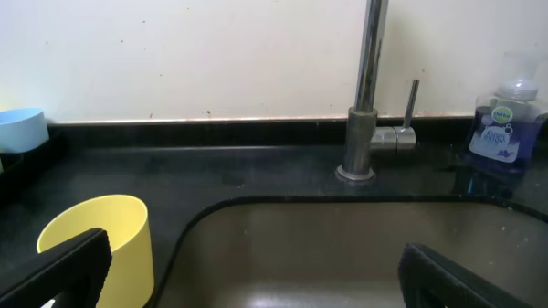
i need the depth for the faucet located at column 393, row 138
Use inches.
14.9 in.
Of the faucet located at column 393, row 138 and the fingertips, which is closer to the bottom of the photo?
The fingertips.
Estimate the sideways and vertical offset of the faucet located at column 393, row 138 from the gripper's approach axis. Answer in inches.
6.7 in right, then 3.7 in down.
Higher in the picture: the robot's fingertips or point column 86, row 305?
The robot's fingertips.
